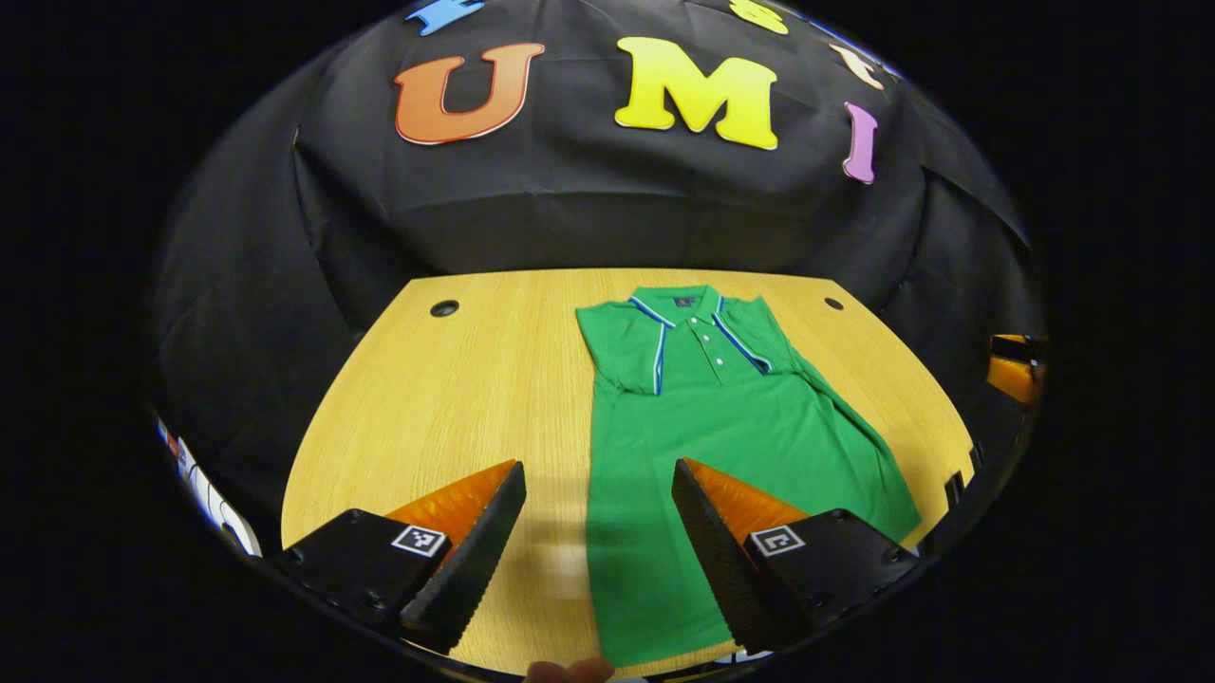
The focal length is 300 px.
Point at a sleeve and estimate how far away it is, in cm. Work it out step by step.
Position in the image: (626, 338)
Edge pixels: (586, 344), (661, 351)
Size in the image = √((661 − 586)² + (351 − 344)²) = 75 px
Actual size ≈ 9.9 cm
Depth = focal length × actual size ÷ size in the image = 300 × 9.9 ÷ 75 = 39.6 cm
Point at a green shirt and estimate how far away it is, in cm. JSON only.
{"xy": [715, 396], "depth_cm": 33.0}
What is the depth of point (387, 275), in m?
0.529
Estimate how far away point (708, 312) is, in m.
0.476
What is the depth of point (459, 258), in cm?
55.0
